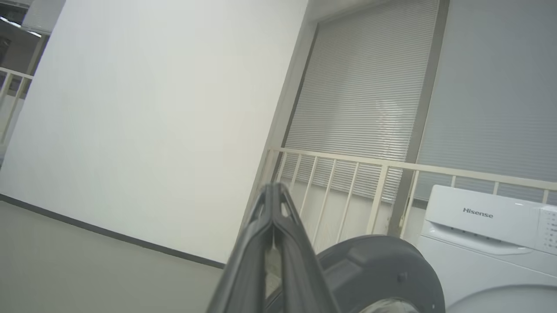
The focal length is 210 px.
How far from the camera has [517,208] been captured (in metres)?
0.372

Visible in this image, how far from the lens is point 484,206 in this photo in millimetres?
401

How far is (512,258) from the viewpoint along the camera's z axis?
1.166 ft

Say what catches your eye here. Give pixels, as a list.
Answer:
- cream railing (380, 184)
- slatted grey shutter (365, 86)
- white wall (152, 109)
- dark skirting strip (109, 234)
